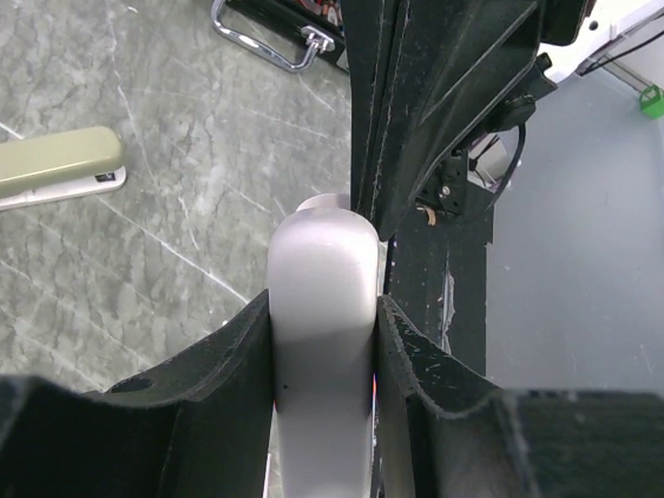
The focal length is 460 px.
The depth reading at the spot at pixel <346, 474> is 13.5cm.
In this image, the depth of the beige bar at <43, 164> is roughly 29.7cm.
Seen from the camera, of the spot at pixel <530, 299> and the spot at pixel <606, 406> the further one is the spot at pixel <530, 299>.
